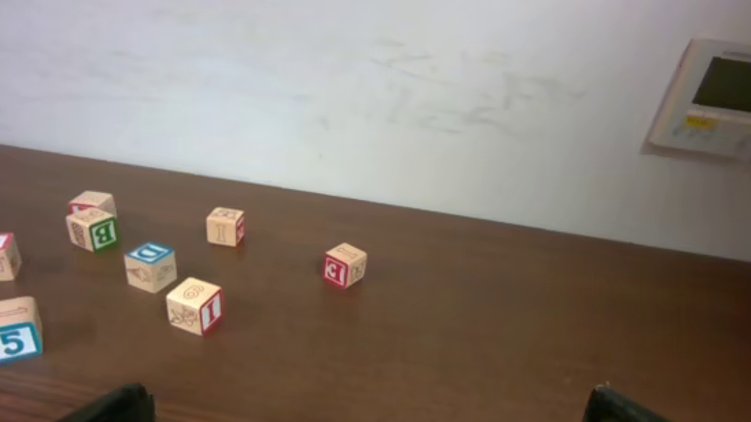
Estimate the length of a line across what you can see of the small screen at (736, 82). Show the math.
Real size ≈ 5.6 cm
Opposite edges: (733, 110), (740, 60)
Size in the image = √((740 − 733)² + (110 − 60)²) = 50 px
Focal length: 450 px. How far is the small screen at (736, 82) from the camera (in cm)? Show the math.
Depth = focal length × real size / size in the image = 450 × 5.6 / 50 = 50.4 cm
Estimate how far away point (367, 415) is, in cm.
30.7
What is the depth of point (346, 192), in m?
0.636
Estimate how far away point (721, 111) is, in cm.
53.2
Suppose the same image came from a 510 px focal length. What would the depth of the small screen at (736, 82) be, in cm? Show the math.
Depth = focal length × real size / size in the image = 510 × 5.6 / 50 = 57.1 cm
